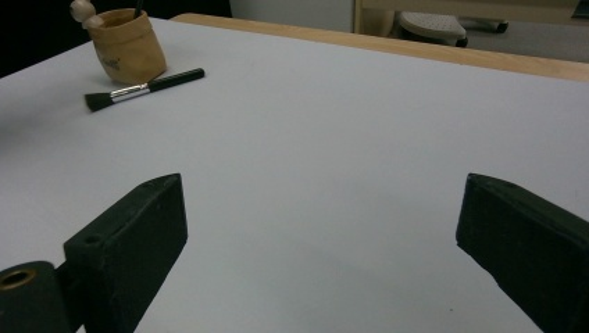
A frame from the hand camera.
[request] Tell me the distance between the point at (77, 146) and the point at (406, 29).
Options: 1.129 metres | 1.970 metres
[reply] 1.970 metres
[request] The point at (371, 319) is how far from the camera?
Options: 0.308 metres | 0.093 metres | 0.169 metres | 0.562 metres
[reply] 0.169 metres
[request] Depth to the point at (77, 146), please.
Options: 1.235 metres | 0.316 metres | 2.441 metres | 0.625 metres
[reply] 0.316 metres
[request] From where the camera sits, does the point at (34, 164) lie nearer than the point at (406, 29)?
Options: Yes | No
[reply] Yes
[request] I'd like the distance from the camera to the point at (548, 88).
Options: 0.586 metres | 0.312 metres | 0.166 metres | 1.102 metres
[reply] 0.312 metres
